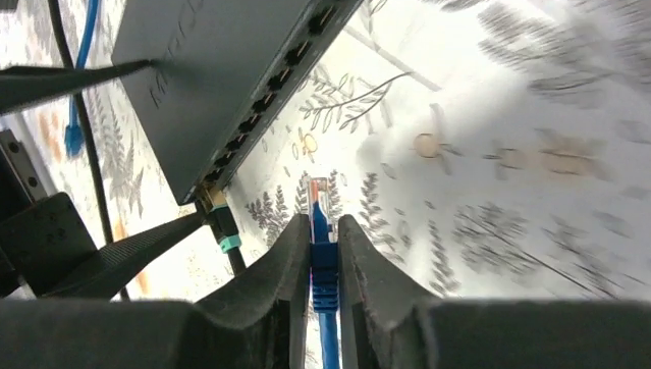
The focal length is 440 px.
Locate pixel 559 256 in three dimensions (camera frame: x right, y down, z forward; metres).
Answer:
(0.065, 0.020, 0.121)

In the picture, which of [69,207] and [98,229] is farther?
[98,229]

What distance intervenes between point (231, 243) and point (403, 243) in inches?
3.80

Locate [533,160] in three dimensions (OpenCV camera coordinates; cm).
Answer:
(5.7, -0.7, 12.0)

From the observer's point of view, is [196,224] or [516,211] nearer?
[516,211]

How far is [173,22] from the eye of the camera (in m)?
0.19

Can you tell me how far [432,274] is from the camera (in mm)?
154

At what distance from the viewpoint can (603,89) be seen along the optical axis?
0.10 metres

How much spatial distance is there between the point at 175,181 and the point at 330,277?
0.393 feet

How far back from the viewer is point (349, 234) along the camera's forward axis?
12.0cm

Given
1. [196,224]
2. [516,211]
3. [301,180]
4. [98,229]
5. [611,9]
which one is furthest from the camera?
[98,229]

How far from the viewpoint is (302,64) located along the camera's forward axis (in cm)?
16.6

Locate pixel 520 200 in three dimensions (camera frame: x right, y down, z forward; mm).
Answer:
(55, 4, 125)

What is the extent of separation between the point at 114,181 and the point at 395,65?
302 mm

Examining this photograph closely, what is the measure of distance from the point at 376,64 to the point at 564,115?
0.06 m

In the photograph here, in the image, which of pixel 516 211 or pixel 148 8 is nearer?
pixel 516 211

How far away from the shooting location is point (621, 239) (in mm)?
109

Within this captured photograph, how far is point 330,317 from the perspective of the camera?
0.457 feet

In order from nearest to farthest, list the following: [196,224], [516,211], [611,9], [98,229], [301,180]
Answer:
[611,9]
[516,211]
[301,180]
[196,224]
[98,229]

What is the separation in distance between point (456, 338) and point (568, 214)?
10.1 cm

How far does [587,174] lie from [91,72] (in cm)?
19.8

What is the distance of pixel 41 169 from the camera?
546mm

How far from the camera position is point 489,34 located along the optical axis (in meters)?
0.12
